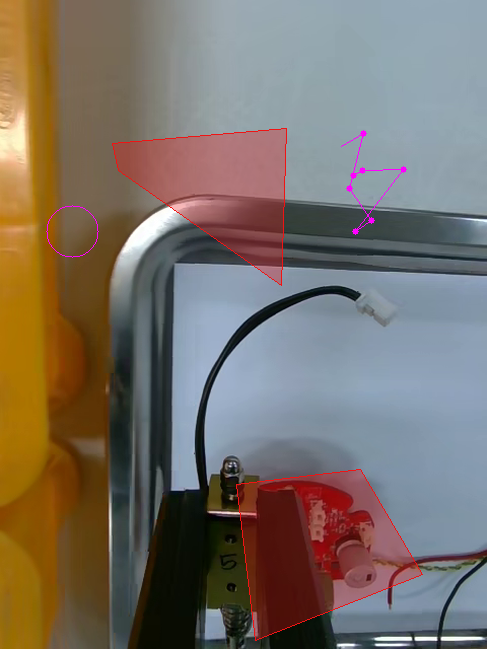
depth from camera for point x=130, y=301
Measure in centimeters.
15.3
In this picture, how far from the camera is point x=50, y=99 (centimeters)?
11.6
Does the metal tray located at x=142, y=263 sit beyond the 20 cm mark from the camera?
No.
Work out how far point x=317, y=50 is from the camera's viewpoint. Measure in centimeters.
16.7
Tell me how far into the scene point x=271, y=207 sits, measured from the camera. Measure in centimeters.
14.9
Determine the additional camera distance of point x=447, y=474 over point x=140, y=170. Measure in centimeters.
4.2
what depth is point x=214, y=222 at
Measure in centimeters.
14.8
